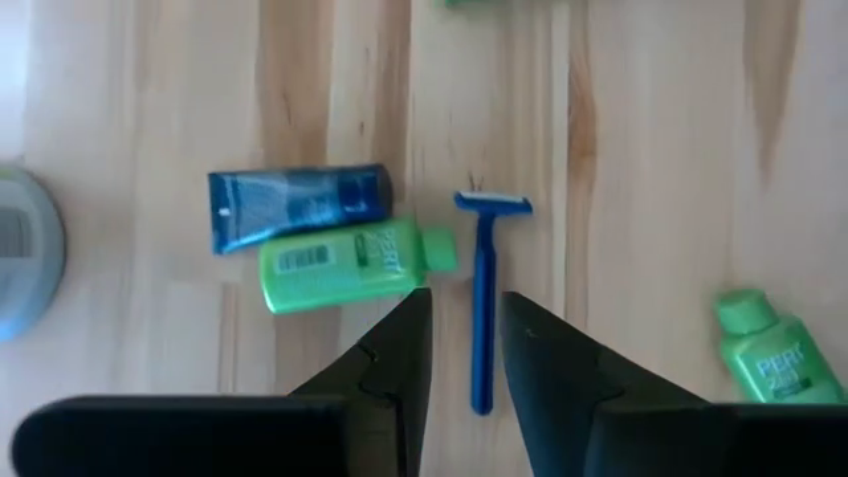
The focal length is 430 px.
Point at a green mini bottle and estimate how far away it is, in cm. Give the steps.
Location: (339, 265)
Edges: (260, 279), (453, 247)
Size in the image = sqrt((453 - 260)^2 + (279 - 247)^2) = 196 px
Real size: about 9.6 cm
Depth = focal length * real size / size in the image = 430 * 9.6 / 196 = 21.1 cm
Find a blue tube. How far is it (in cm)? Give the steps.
Location: (269, 204)
Edges: (211, 213), (391, 203)
Size in the image = sqrt((391 - 211)^2 + (213 - 203)^2) = 180 px
Real size: about 9.7 cm
Depth = focal length * real size / size in the image = 430 * 9.7 / 180 = 23.2 cm
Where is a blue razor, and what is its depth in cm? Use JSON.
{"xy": [490, 204], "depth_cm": 22.0}
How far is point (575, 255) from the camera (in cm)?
22.8
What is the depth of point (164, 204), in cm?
23.6
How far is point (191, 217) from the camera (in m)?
0.235
